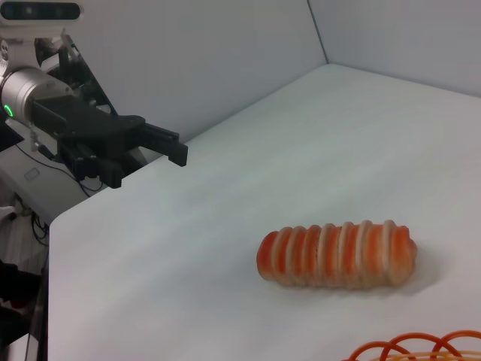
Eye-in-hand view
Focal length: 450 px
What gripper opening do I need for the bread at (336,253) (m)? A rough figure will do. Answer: 0.06 meters
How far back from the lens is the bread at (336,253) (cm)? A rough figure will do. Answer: 39 centimeters
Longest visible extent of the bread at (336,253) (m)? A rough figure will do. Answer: 0.15 meters
